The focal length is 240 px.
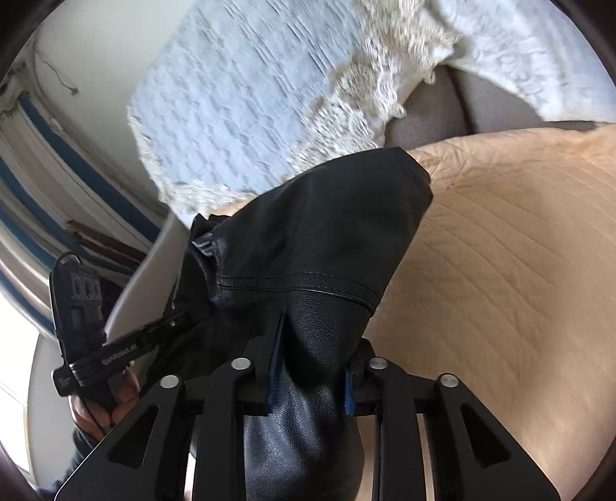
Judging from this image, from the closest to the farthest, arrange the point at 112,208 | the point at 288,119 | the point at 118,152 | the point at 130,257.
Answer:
the point at 288,119 < the point at 130,257 < the point at 118,152 < the point at 112,208

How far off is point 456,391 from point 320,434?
6.4 cm

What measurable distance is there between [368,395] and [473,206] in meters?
0.255

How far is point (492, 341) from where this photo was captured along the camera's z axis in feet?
0.488

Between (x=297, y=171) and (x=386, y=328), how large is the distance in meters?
0.271

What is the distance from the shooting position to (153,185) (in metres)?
1.154

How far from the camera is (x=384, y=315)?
22.2cm

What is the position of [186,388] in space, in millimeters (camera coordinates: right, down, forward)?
(-45, 48, 70)

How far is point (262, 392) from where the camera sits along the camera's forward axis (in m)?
0.069

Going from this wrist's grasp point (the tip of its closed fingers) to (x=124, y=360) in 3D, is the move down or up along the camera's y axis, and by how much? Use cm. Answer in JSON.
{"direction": "down", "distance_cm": 3.6}

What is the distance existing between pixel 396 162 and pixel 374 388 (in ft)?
0.432

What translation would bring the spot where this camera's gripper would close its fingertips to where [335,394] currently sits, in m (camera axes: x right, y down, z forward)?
(0.011, 0.021, -0.040)

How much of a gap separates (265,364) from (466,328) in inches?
7.13

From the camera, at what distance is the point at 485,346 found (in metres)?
0.151

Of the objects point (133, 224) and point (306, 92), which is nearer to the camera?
point (306, 92)

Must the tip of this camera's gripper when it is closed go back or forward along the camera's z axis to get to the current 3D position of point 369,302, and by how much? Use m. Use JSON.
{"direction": "back", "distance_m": 0.021}

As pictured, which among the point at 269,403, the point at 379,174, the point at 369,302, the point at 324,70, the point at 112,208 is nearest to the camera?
the point at 269,403

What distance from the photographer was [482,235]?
20.2cm

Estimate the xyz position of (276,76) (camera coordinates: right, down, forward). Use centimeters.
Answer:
(-4.3, -25.5, 25.8)

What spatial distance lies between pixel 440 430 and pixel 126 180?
63.73 inches

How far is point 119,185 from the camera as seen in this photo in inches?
41.40

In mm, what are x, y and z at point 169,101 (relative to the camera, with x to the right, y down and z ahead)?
(-292, -336, 358)

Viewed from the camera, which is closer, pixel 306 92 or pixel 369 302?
pixel 369 302

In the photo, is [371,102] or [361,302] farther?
[371,102]

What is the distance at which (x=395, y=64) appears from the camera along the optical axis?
201mm

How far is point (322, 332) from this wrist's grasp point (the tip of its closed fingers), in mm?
31

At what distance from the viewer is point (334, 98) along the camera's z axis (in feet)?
0.835
